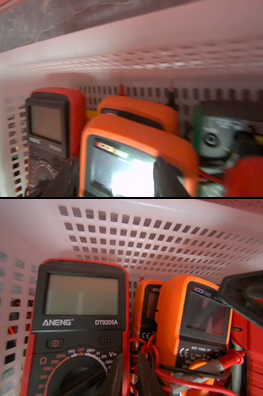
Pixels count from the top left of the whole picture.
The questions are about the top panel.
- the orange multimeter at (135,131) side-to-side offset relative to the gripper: 1.4 centimetres right
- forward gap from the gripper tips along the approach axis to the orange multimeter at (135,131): 2.2 centimetres
